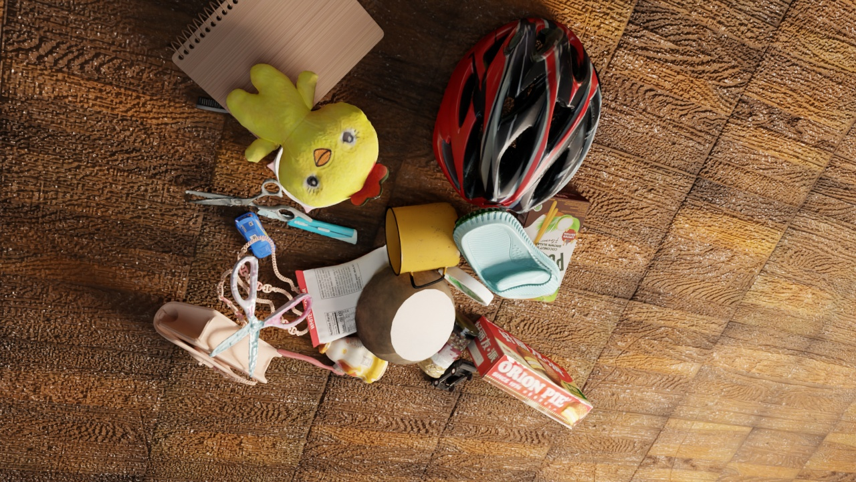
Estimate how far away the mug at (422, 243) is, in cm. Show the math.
Edges: (387, 252), (459, 252)
Physical span ≈ 10.6 cm
Span in pixels = 459 - 387 = 72 px
Focal length ≈ 610 px
Depth = focal length * physical span / span in pixels = 610 * 10.6 / 72 = 89.8 cm
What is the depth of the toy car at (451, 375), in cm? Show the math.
Edges: (439, 388), (473, 362)
Physical span ≈ 7.4 cm
Span in pixels = sqrt((473 - 439)^2 + (388 - 362)^2) = 43 px
Depth = focal length * physical span / span in pixels = 610 * 7.4 / 43 = 105.0 cm
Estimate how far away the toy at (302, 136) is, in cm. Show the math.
Edges: (235, 88), (365, 200)
Physical span ≈ 20.9 cm
Span in pixels = sqrt((365 - 235)^2 + (200 - 88)^2) = 172 px
Depth = focal length * physical span / span in pixels = 610 * 20.9 / 172 = 74.1 cm
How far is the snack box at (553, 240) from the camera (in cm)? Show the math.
Edges: (518, 216), (565, 273)
Physical span ≈ 12.1 cm
Span in pixels = sqrt((565 - 518)^2 + (273 - 216)^2) = 74 px
Depth = focal length * physical span / span in pixels = 610 * 12.1 / 74 = 99.7 cm
